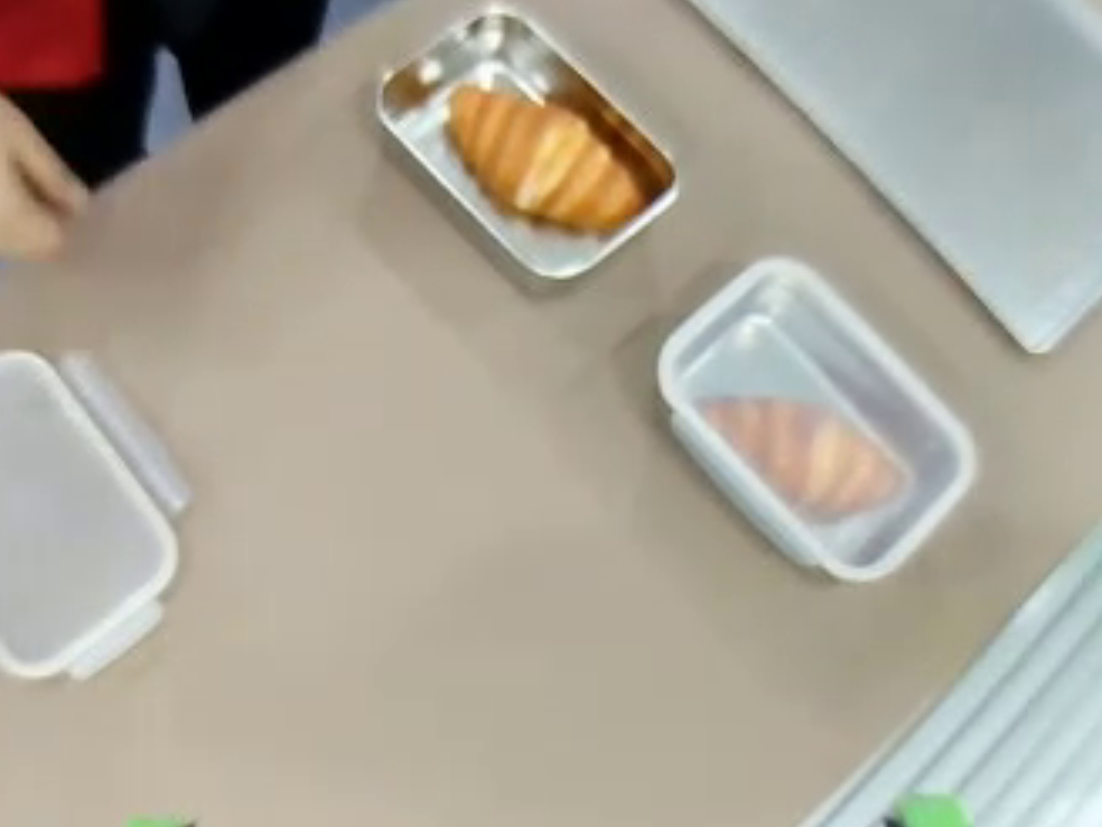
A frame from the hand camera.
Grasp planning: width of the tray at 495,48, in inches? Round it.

5 inches

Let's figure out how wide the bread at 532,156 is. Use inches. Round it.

3 inches

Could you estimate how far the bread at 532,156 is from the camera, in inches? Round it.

30 inches

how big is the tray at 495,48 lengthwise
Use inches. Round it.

7 inches

